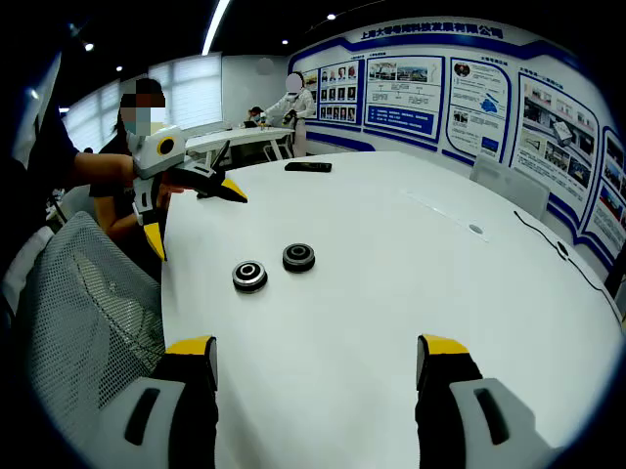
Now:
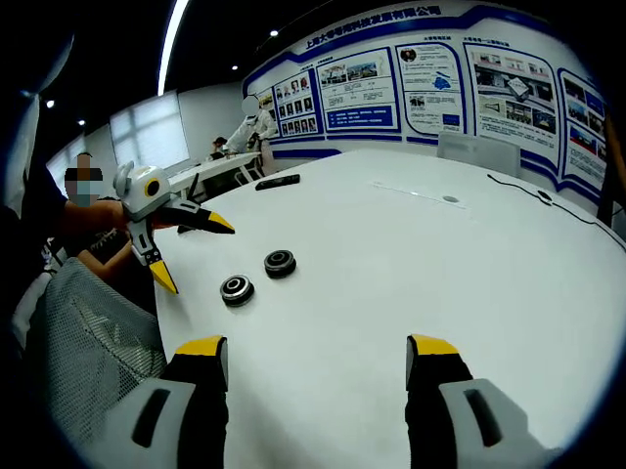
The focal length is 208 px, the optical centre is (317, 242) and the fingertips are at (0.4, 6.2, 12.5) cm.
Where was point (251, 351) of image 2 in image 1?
[259, 342]
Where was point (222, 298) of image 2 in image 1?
[233, 282]
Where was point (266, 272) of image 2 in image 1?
[283, 263]
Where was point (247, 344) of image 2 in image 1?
[255, 334]
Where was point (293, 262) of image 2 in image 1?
[313, 259]
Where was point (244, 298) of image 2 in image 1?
[257, 287]
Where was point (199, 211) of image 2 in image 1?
[212, 176]
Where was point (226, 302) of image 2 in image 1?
[236, 287]
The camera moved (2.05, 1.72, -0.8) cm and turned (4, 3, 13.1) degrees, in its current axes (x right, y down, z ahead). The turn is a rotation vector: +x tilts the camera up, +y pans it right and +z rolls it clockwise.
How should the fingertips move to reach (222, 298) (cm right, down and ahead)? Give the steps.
Match in image 1: (233, 282)
Lens distortion: too large to triangulate
Depth ≈ 23.0 cm
Right of the camera ≈ -11.6 cm
Down from the camera ≈ 6.9 cm
Offset = (right, down, depth) − fingertips = (-11.6, 6.9, 23.0) − (0.4, 6.2, 12.5) = (-12.0, 0.7, 10.5) cm
Between the fingers? no
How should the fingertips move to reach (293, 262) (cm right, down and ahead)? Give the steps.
Match in image 1: (313, 259)
Lens distortion: small
Without the rotation = (313, 259) rotated by (-4, -3, -13.1) degrees = (308, 275)
Shift in x = 308 − 293 = 15 px
Pixels from centre = 308 − 317 = -9 px
Depth = (focal length × move right − pixels from centre × move ahead) / shift = (208 × 2.05 − (-9) × (-0.8)) / 15 = (426.4 − 7.2) / 15 = 419.2 / 15 = 27.9 cm
Right of the camera = (x − centre x) × depth / focal length = (293 − 317) × 27.9 / 208 = -3.2 cm
Down from the camera = (y − centre y) × depth / focal length = (262 − 242) × 27.9 / 208 = 2.7 cm
Offset = (right, down, depth) − fingertips = (-3.2, 2.7, 27.9) − (0.4, 6.2, 12.5) = (-3.6, -3.5, 15.4) cm
Between the fingers? no
